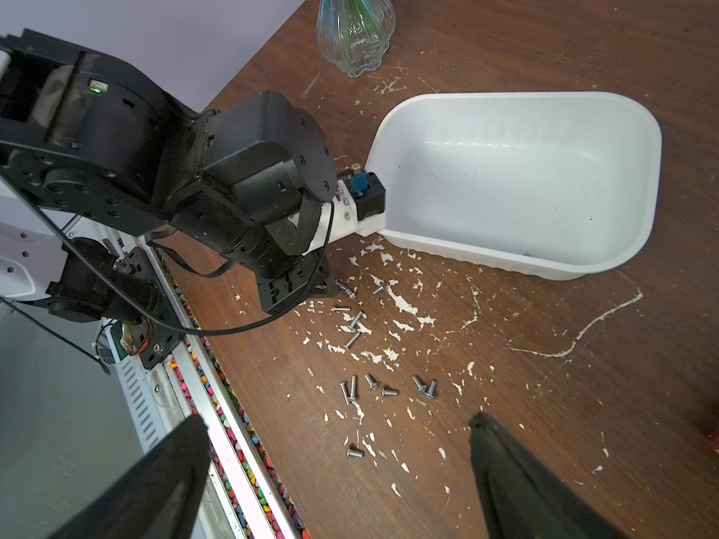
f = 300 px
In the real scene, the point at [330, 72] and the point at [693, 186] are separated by 46.5 cm, point to point.
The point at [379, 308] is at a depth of 35.2 cm.
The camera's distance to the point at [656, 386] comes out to 27.1 cm.
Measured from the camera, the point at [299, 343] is 36.3 cm away.
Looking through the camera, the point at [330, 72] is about 48.9 cm away.
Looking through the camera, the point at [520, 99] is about 31.1 cm away.
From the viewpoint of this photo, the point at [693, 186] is 30.8 cm away.
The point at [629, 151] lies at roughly 29.1 cm from the camera.
